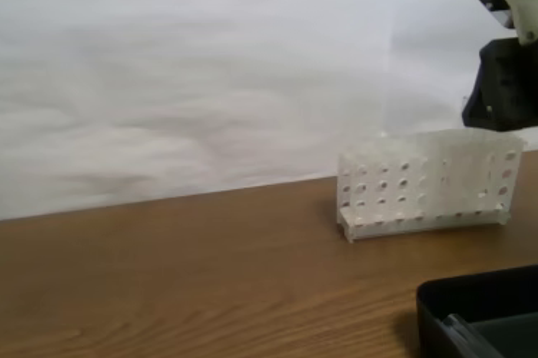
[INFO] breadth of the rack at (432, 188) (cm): 10.3
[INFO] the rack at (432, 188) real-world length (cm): 18.7
